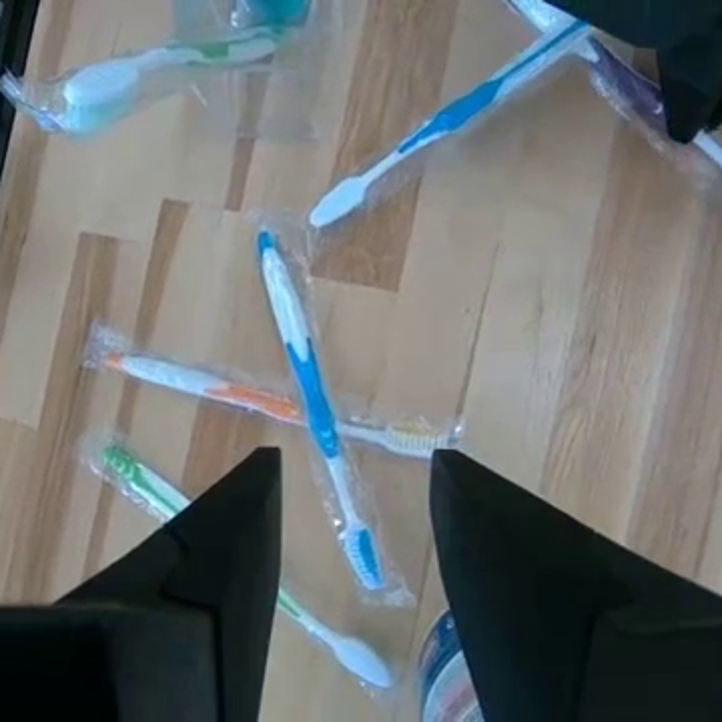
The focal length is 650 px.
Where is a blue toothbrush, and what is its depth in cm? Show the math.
Pixel: (283, 299)
Edge pixels: (266, 232), (372, 589)
Size in pixels = sqrt((372 - 266)**2 + (589 - 232)**2) = 372 px
True size ~ 19.0 cm
Distance from the camera = focal length * true size / size in pixels = 650 * 19.0 / 372 = 33.2 cm
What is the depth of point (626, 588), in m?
0.061
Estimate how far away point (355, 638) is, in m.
0.326
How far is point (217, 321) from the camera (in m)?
0.346
